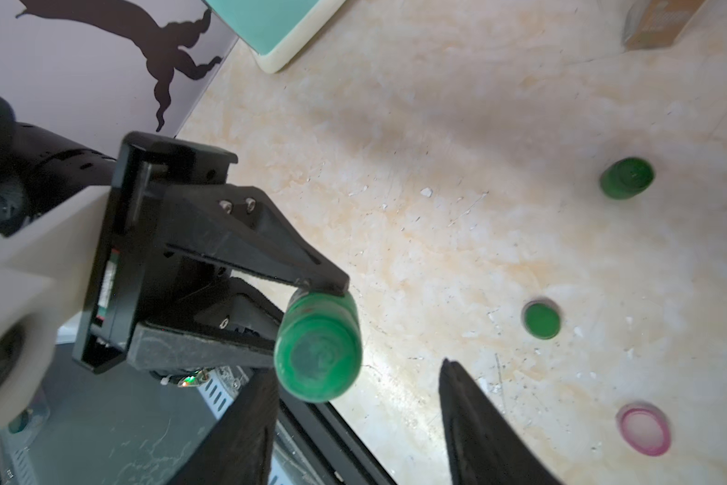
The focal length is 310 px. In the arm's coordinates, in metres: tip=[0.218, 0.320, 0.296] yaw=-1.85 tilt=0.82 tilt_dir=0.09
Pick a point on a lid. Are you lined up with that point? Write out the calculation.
Lid: at (317, 353)
Spot straight below the gripper: (448, 326)
Offset right in the image ≈ -0.022 m
Offset up in the image ≈ 0.004 m
Image right, in the arm's axes = (cos(yaw), sin(yaw)) = (cos(-1.85), sin(-1.85)) = (-0.276, -0.961)
Image up, in the arm's axes = (-sin(yaw), cos(yaw)) = (0.961, -0.276)
Move = offset right × image right + offset up × image up = -0.022 × (-0.276, -0.961) + 0.004 × (0.961, -0.276) = (0.010, 0.020) m
Goal = tip + move = (0.218, 0.320) + (0.010, 0.020) = (0.228, 0.340) m
Distance to move = √(0.010² + 0.020²) = 0.022 m
Lined up (within 0.02 m)? 0.022 ≥ 0.02, so no
